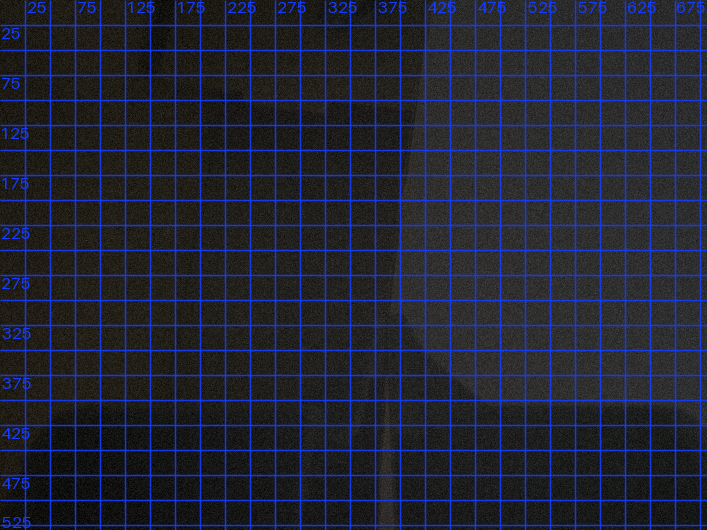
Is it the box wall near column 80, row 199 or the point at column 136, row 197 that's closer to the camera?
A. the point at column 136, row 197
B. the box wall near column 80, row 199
B.

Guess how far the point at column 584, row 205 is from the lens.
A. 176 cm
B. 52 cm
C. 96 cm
B.

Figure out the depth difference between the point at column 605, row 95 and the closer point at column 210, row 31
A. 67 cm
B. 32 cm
B.

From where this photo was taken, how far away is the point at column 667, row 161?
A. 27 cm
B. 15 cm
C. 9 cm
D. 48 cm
D.

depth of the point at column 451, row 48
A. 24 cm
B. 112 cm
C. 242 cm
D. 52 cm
D.

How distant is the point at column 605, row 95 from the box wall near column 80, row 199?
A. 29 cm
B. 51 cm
B.

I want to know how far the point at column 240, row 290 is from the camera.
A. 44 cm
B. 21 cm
B.

